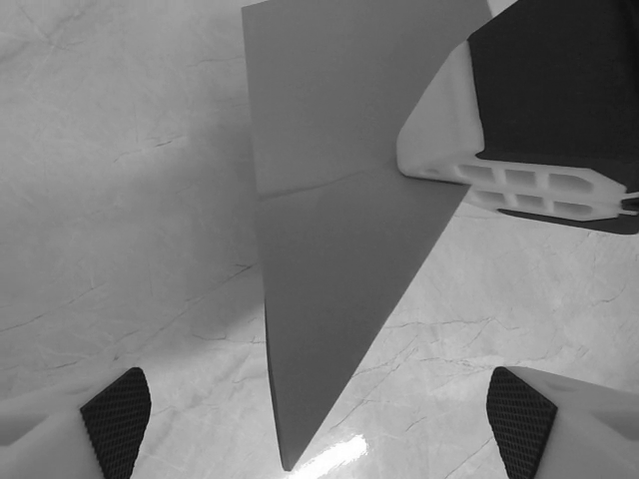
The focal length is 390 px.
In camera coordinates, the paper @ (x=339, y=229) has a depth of 12.6 cm.
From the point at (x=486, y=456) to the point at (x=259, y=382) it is 17.0 cm.
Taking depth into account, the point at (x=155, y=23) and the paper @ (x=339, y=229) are 18.8 cm apart.
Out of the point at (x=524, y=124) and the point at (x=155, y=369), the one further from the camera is the point at (x=155, y=369).
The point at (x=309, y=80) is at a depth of 14.8 cm.
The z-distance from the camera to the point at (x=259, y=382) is 20.0 cm.
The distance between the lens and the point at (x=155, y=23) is 22.7 cm.
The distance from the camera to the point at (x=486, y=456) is 25.8 cm.
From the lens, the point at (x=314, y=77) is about 14.8 cm away.
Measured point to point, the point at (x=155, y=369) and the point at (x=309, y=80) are 14.3 cm apart.
